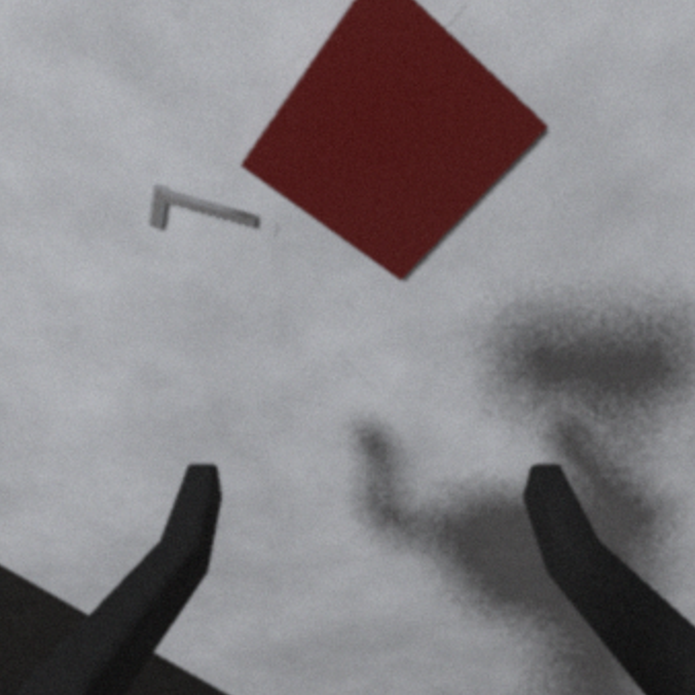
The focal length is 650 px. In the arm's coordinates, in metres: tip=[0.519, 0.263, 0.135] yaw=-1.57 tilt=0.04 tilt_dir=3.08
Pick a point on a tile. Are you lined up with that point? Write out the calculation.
Tile: pixel (391, 130)
Spot straight below the gripper: (359, 263)
Offset right in the picture ≈ 0.009 m
Offset up in the picture ≈ 0.051 m
Picture right, in the arm's axes = (cos(yaw), sin(yaw)) = (cos(-1.57), sin(-1.57)) = (0.001, -1.000)
Picture up, in the arm's axes = (-sin(yaw), cos(yaw)) = (1.000, 0.001)
Move = offset right × picture right + offset up × picture up = 0.009 × (0.001, -1.000) + 0.051 × (1.000, 0.001) = (0.051, -0.009) m
Target = tip + move = (0.519, 0.263) + (0.051, -0.009) = (0.570, 0.254) m
Distance to move = √(0.051² + (-0.009)²) = 0.052 m
Lined up (within 0.02 m)? 0.052 ≥ 0.02, so no
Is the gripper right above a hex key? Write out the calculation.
Hex key: pixel (194, 204)
Spot straight below the gripper: (359, 263)
Offset right in the picture ≈ -0.059 m
Offset up in the picture ≈ 0.025 m
Picture right, in the arm's axes = (cos(yaw), sin(yaw)) = (cos(-1.57), sin(-1.57)) = (0.001, -1.000)
Picture up, in the arm's axes = (-sin(yaw), cos(yaw)) = (1.000, 0.001)
Move = offset right × picture right + offset up × picture up = -0.059 × (0.001, -1.000) + 0.025 × (1.000, 0.001) = (0.025, 0.059) m
Target = tip + move = (0.519, 0.263) + (0.025, 0.059) = (0.544, 0.322) m
Distance to move = √(0.025² + 0.059²) = 0.064 m
Lined up (within 0.02 m)? 0.064 ≥ 0.02, so no
